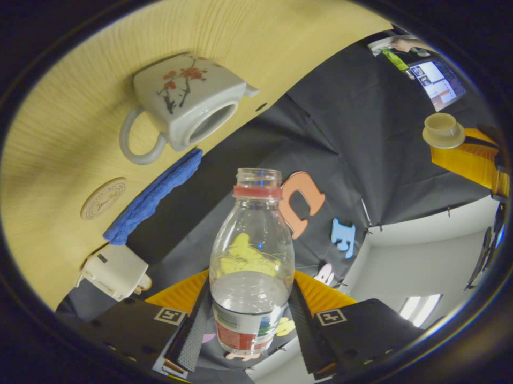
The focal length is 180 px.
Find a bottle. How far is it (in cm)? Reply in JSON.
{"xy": [252, 253], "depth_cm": 9.8}
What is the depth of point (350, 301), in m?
0.078
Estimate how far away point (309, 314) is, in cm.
7.2
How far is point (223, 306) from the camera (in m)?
0.098
